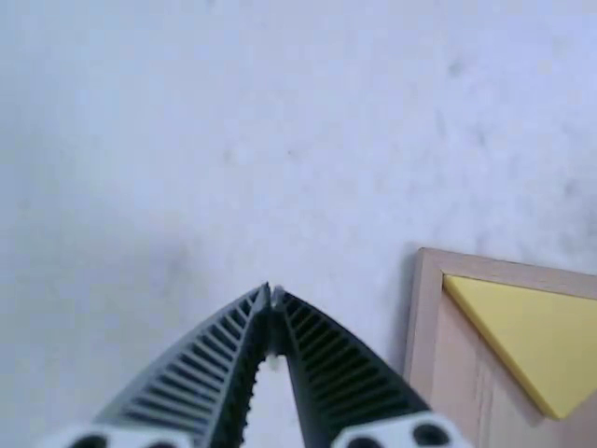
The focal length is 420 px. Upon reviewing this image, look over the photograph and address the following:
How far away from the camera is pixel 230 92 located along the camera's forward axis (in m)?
0.180

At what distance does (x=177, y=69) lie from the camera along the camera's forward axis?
0.181 meters

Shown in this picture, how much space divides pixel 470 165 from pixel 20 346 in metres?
0.195

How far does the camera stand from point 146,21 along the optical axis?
0.183 metres

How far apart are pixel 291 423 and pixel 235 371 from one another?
8.0cm

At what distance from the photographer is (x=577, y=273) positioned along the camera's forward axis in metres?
0.165

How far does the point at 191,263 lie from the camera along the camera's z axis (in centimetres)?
17.0

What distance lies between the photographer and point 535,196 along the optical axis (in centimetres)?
17.8

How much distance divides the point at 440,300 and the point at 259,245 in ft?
0.242

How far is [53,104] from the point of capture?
17.7 centimetres

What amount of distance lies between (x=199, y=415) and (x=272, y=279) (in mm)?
89

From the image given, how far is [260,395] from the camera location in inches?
6.41

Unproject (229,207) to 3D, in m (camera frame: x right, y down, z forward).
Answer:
(-0.024, -0.005, 0.173)

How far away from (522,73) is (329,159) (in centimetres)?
9.3

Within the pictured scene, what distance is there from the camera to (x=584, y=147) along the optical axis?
0.182m

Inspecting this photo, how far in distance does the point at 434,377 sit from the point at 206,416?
0.108 m

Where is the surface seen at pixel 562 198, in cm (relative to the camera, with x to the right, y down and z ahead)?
(11.4, -0.9, 17.8)

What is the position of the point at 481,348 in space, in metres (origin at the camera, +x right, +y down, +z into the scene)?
(0.074, 0.049, 0.163)
